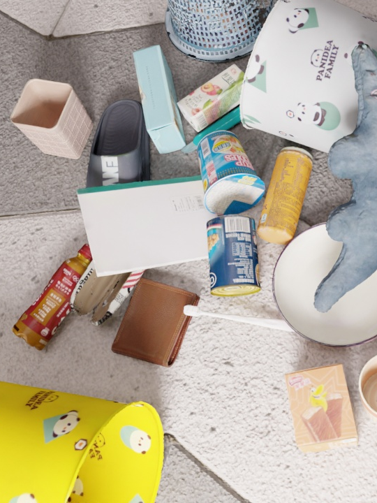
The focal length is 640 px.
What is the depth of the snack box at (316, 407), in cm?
84.2
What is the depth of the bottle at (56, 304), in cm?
99.7
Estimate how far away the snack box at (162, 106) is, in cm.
109.4
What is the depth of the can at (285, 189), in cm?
98.9
